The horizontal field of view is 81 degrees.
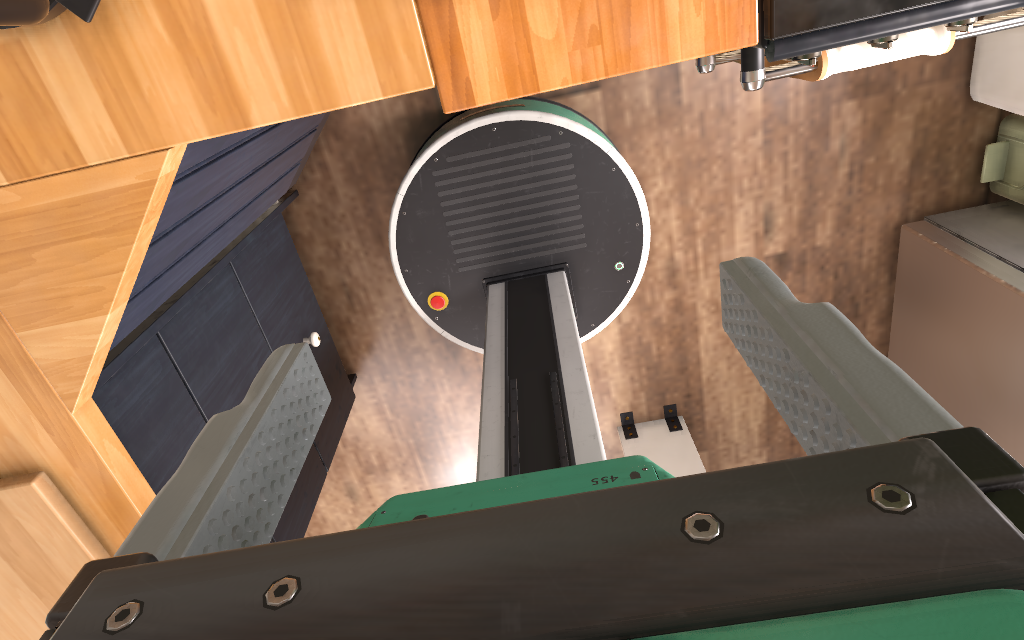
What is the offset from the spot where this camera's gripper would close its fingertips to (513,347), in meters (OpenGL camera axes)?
(0.002, -0.046, -0.919)

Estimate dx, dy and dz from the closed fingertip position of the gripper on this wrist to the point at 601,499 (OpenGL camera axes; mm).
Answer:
(10, -19, 90)

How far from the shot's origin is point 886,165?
4.991 feet

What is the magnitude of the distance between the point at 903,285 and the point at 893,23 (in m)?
1.263

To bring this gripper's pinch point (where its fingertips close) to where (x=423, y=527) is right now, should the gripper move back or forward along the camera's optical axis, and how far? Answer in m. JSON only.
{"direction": "back", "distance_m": 0.087}

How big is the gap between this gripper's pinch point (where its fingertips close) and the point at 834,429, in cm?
8.4

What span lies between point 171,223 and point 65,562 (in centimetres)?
47.4

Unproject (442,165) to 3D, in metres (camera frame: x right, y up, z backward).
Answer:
(-0.143, 0.317, -1.238)

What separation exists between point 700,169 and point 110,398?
52.32 inches

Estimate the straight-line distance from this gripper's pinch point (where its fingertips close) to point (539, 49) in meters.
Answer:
0.444

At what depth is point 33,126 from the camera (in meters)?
0.559

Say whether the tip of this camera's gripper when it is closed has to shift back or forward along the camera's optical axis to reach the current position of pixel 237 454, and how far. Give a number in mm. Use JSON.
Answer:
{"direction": "back", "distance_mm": 41}

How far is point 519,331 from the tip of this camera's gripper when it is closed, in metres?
0.966

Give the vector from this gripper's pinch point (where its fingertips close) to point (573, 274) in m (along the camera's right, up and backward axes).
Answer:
(0.138, 0.106, -1.191)

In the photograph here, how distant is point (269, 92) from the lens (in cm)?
54.8

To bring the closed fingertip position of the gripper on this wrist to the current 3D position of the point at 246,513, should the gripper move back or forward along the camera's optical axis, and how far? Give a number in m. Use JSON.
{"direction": "back", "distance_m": 0.043}

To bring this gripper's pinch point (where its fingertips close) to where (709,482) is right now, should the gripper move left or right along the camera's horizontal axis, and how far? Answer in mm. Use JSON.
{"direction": "right", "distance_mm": 24}

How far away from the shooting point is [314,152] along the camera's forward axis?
1.488 m

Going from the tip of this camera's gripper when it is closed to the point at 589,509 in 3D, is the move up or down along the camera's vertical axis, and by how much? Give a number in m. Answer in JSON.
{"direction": "down", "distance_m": 0.020}

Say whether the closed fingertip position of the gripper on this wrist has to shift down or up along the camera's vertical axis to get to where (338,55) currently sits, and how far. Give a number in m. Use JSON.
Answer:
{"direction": "up", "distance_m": 0.238}
